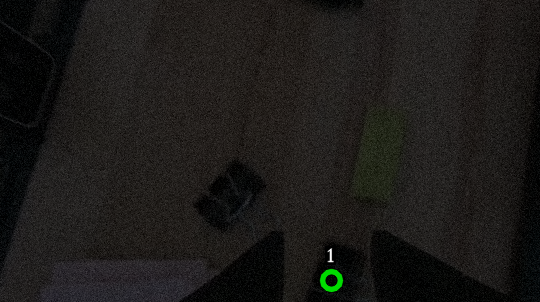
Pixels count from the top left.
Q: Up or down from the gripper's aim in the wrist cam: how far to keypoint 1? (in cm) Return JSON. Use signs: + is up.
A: {"up_cm": -4.1}
